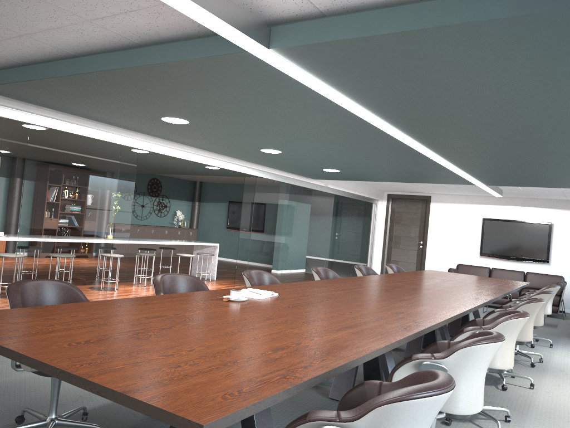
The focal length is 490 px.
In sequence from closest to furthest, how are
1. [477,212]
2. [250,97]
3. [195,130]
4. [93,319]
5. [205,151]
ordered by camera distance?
[93,319] < [250,97] < [195,130] < [205,151] < [477,212]

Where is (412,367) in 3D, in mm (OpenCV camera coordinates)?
(586, 703, 2263)

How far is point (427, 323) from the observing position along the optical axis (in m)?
2.74

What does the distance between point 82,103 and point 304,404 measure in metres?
2.99

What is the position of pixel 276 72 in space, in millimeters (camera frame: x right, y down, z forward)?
(-46, -803, 2799)

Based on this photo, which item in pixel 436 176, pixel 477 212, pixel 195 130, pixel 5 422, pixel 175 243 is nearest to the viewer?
pixel 5 422

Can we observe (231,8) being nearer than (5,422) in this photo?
Yes

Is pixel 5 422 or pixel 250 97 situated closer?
pixel 5 422

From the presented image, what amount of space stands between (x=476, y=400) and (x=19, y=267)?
4021 millimetres

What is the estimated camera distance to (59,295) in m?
2.67

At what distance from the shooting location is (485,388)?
404cm

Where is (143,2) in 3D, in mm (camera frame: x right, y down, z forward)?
(-693, -1034, 2415)

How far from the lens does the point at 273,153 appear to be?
19.8ft

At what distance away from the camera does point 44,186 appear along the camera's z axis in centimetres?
466

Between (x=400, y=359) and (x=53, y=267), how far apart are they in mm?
3467

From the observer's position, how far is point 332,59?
98.4 inches

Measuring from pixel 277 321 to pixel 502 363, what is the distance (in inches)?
64.0

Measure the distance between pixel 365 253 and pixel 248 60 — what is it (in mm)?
9092

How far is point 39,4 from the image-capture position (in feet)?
8.38

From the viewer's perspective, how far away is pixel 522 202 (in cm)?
1018

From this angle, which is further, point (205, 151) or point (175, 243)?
point (175, 243)

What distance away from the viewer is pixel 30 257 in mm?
4601

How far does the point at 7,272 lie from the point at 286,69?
3317mm
